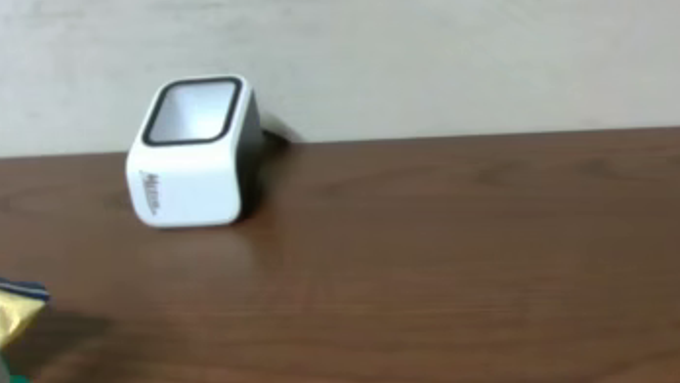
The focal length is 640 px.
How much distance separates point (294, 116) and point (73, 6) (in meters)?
0.221

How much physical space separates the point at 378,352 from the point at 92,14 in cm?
43.7

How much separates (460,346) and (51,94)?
50.4 cm

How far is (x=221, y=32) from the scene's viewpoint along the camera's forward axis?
23.47 inches

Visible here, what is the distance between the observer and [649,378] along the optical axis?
305 mm

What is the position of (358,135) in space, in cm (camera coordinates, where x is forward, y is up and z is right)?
(61.6, 5.3, 2.0)

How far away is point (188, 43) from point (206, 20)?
1.16 inches

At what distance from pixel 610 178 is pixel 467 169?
0.118 metres

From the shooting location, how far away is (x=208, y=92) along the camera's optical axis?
539 mm

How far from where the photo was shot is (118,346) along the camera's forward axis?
39.8cm

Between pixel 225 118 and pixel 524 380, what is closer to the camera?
pixel 524 380

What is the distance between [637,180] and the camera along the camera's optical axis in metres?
0.481

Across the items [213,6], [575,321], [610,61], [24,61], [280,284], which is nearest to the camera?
[575,321]

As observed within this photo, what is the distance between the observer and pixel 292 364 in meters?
0.360

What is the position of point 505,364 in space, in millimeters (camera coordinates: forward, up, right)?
(332, -94, 90)

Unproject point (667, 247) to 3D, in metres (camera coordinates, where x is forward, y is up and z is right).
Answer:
(0.398, -0.037, 0.217)

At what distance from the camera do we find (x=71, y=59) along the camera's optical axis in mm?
641

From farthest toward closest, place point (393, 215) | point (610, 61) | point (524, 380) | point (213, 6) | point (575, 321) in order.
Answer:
point (213, 6)
point (610, 61)
point (393, 215)
point (575, 321)
point (524, 380)

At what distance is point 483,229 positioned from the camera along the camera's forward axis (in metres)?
0.452

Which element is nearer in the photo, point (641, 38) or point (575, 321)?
point (575, 321)

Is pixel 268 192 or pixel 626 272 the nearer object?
pixel 626 272

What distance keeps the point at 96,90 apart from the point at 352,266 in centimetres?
35.8

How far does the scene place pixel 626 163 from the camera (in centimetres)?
50.5
